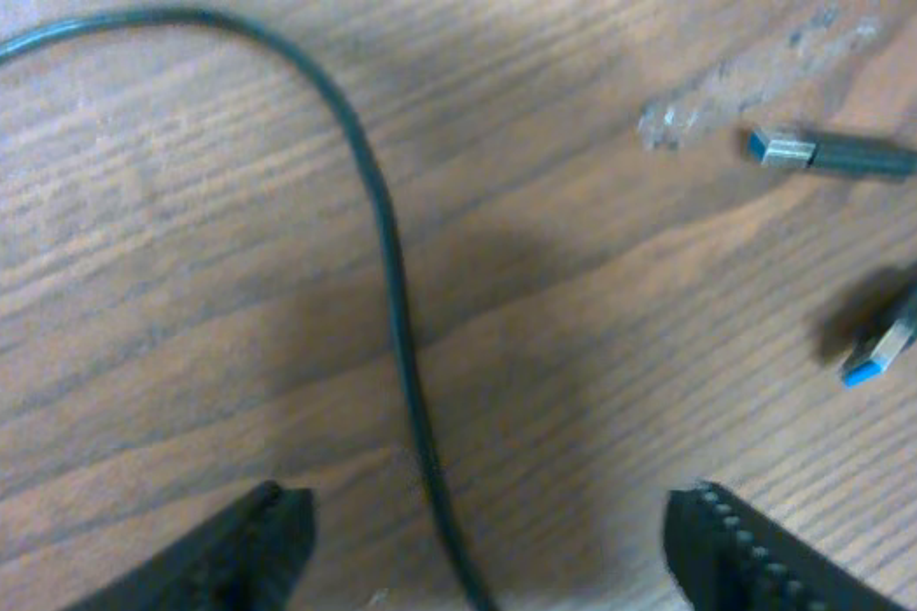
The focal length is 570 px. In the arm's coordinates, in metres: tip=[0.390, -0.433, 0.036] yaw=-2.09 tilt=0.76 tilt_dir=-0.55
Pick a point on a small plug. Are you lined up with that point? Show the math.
Small plug: pixel (902, 321)
Spot straight below the gripper: (483, 510)
Offset right in the picture ≈ 0.100 m
Offset up in the picture ≈ 0.043 m
Picture right, in the arm's axes = (cos(yaw), sin(yaw)) = (cos(-2.09), sin(-2.09)) = (-0.496, -0.868)
Picture up, in the arm's axes = (-sin(yaw), cos(yaw)) = (0.868, -0.496)
Move = offset right × picture right + offset up × picture up = 0.100 × (-0.496, -0.868) + 0.043 × (0.868, -0.496) = (-0.012, -0.108) m
New position = tip + move = (0.390, -0.433) + (-0.012, -0.108) = (0.378, -0.541) m
Distance to move = √((-0.012)² + (-0.108)²) = 0.109 m
Lined up (within 0.02 m)? 0.109 ≥ 0.02, so no
